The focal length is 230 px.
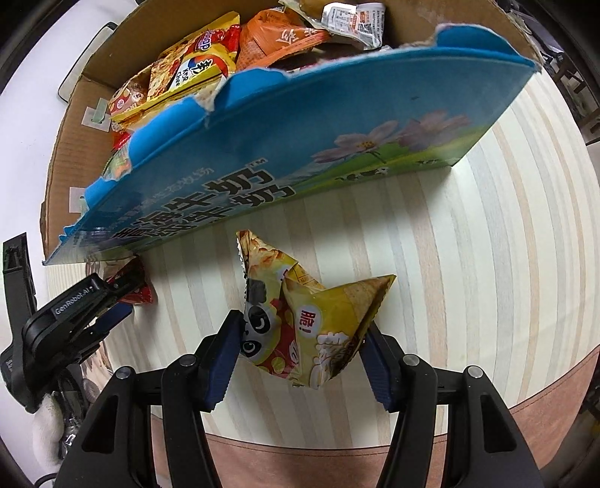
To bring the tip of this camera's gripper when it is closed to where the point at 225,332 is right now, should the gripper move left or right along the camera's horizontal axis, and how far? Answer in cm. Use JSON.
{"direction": "left", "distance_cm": 3.2}

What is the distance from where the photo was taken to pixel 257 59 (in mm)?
128

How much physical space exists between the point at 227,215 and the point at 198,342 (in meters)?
0.118

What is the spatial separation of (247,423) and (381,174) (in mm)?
237

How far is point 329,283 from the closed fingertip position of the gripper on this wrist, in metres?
0.034

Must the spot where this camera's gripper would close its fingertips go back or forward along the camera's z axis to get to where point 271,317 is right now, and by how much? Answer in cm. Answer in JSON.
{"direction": "back", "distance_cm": 3.1}

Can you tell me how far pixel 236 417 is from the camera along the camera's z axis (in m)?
0.177

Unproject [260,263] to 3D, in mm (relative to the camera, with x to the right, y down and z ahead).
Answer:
(-17, 4, 101)

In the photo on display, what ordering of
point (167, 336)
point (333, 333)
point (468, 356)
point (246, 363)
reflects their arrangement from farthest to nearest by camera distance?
point (167, 336)
point (246, 363)
point (468, 356)
point (333, 333)

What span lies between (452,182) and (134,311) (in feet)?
1.081

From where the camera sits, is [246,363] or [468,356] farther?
[246,363]

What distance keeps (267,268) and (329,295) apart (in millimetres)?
30

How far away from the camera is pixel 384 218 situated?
139 millimetres

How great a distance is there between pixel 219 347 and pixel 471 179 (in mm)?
177

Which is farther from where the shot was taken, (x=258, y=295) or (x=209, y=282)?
(x=209, y=282)

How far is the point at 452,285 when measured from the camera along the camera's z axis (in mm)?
126

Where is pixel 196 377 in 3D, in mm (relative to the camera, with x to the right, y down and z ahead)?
(-35, 43, 66)

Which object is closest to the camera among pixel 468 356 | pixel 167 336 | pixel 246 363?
pixel 468 356

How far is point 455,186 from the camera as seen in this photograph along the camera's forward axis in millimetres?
124

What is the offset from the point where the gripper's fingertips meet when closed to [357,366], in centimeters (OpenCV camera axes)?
(4.0, 4.2, 1.6)

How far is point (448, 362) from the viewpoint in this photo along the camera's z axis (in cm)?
12.6

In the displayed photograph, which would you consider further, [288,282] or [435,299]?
[435,299]

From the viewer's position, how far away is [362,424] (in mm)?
144

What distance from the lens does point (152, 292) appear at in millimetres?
202

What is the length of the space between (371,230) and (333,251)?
0.028 meters

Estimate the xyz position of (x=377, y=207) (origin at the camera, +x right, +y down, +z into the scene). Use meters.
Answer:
(0.050, -0.030, 0.140)

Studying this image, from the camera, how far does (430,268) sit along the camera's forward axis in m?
0.131
